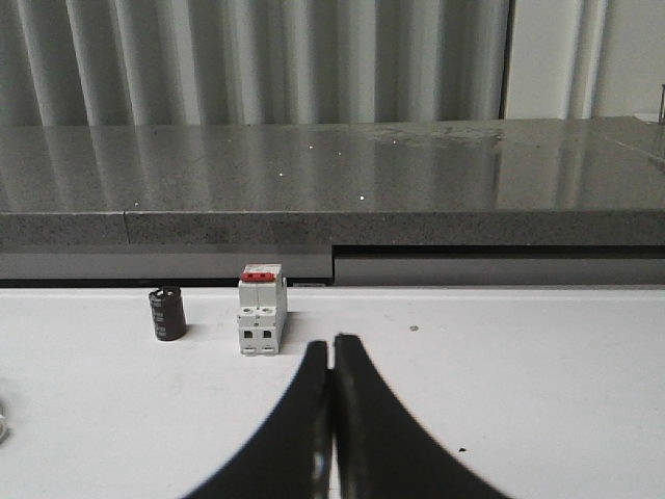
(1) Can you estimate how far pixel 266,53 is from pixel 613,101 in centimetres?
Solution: 73.4cm.
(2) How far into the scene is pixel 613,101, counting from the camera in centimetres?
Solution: 108.1cm.
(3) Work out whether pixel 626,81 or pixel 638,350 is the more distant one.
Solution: Pixel 626,81.
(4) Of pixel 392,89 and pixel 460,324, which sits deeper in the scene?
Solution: Pixel 392,89.
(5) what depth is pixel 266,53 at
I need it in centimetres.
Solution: 108.0cm.
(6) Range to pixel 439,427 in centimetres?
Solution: 38.1cm.
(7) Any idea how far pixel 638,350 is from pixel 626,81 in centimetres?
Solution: 80.5cm.
